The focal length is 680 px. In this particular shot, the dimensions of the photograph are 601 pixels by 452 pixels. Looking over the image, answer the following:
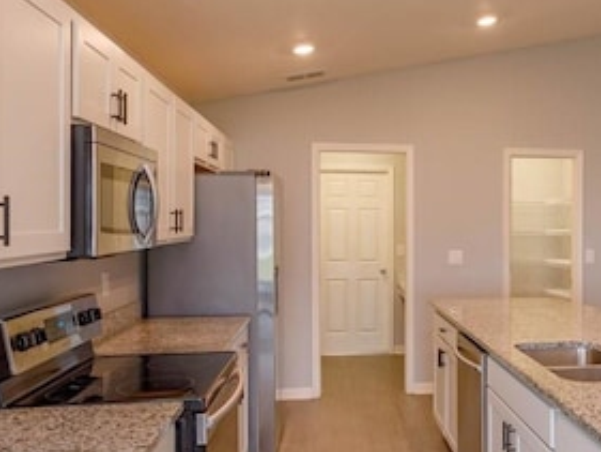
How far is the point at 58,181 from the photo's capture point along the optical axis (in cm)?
206

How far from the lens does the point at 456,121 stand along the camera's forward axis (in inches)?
227

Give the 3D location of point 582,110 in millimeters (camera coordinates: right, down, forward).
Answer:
(2501, -1034, 5743)

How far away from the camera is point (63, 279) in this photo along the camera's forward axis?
3.03m

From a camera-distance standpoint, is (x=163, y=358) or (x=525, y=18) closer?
(x=163, y=358)

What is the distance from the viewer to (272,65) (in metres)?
4.86

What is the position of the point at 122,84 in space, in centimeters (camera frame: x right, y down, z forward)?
(-61, -51, 268)

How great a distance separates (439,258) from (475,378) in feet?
8.75

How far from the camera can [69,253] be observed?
84.8 inches

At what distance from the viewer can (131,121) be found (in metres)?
2.80

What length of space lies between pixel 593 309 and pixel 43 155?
10.6 feet

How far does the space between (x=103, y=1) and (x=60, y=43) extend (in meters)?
1.19

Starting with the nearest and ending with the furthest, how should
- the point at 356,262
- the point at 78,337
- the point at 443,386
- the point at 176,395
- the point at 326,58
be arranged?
the point at 176,395 → the point at 78,337 → the point at 443,386 → the point at 326,58 → the point at 356,262

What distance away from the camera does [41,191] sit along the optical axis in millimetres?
1944

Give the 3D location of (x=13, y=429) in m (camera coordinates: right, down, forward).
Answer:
(-0.72, 0.53, 1.94)

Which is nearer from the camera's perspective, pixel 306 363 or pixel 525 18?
pixel 525 18

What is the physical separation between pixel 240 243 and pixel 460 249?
7.76 feet

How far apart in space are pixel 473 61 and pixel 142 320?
351 cm

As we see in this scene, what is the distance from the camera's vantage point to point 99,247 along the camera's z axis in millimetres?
2242

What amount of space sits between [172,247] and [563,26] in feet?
11.1

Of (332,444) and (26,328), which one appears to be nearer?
(26,328)

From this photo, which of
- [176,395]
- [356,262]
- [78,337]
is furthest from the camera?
[356,262]

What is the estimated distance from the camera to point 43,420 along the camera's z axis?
2012 millimetres
